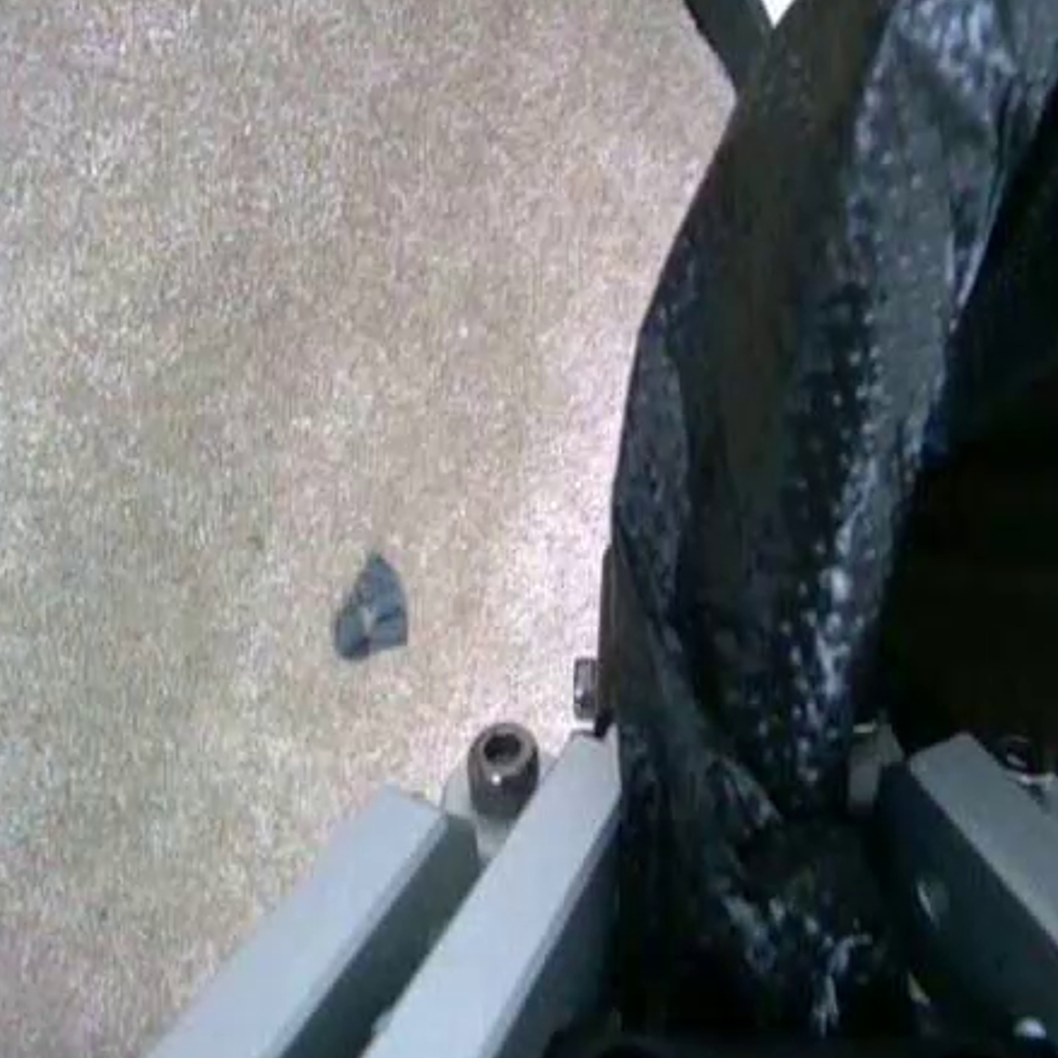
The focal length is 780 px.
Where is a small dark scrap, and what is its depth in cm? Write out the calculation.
Pixel: (369, 620)
Edges: (341, 607), (406, 607)
Apparent size = 406 - 341 = 65 px
True size ≈ 3.7 cm
Depth = focal length · true size / apparent size = 780 · 3.7 / 65 = 44.4 cm
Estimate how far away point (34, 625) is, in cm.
32.5
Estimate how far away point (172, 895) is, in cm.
39.1
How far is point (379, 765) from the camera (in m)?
0.467
